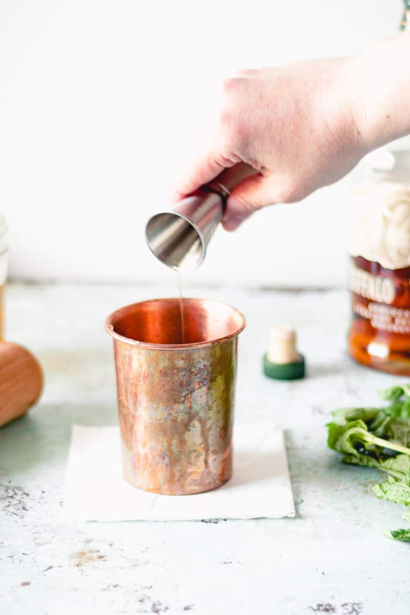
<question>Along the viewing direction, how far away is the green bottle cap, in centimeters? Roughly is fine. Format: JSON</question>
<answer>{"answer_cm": 77}</answer>
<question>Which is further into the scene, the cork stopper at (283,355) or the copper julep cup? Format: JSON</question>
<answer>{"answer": "cork stopper"}</answer>
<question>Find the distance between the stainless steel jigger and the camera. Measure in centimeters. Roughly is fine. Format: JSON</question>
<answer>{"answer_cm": 63}</answer>
